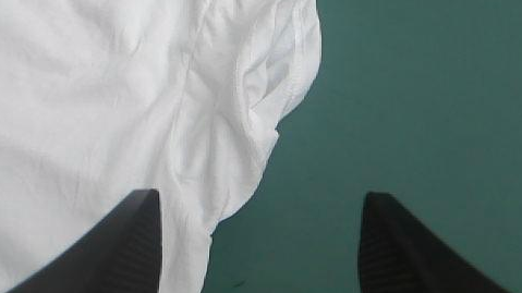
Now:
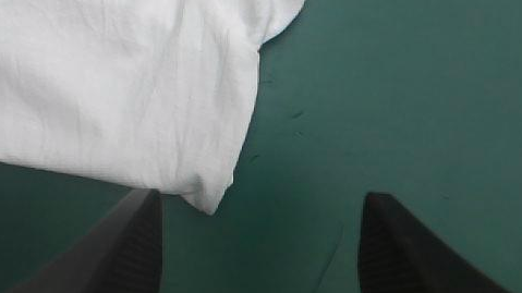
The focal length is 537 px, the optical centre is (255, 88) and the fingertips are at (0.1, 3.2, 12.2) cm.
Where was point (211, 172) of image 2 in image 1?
out of view
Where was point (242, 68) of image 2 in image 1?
[195, 251]
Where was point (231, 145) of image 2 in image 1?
out of view
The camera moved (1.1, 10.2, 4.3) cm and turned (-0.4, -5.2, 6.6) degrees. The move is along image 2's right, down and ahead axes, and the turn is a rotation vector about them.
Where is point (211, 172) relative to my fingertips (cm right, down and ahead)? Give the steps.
Same point in image 1: out of view, so can't triangulate
Depth ≈ 25.8 cm
Right of the camera = (x − centre x) × depth ÷ focal length = (211 − 255) × 25.8 ÷ 537 = -2.1 cm
Down from the camera = (y − centre y) × depth ÷ focal length = (172 − 88) × 25.8 ÷ 537 = 4.0 cm
Offset = (right, down, depth) − fingertips = (-2.1, 4.0, 25.8) − (0.1, 3.2, 12.2) = (-2.2, 0.8, 13.6) cm
If I closed now, would that point be between the fingertips? no
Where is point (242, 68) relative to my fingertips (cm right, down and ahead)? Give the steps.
Same point in image 1: (195, 251)
Lens distortion: small
With the camera's turn undone = (195, 251) rotated by (0.4, 5.2, -6.6) degrees = (263, 249)
Parallax in y = 249 − 68 = 181 px
Pixels from centre = 249 − 88 = 161 px
Depth = (focal length × move down − pixels from centre × move ahead) ÷ parallax = (537 × 10.2 − 161 × 4.3) ÷ 181 = (5477.4 − 692.3) ÷ 181 = 4785.1 ÷ 181 = 26.4 cm
Right of the camera = (x − centre x) × depth ÷ focal length = (242 − 255) × 26.4 ÷ 537 = -0.6 cm
Down from the camera = (y − centre y) × depth ÷ focal length = (68 − 88) × 26.4 ÷ 537 = -1.0 cm
Offset = (right, down, depth) − fingertips = (-0.6, -1.0, 26.4) − (0.1, 3.2, 12.2) = (-0.7, -4.2, 14.2) cm
If I closed now, would that point be between the fingertips? no
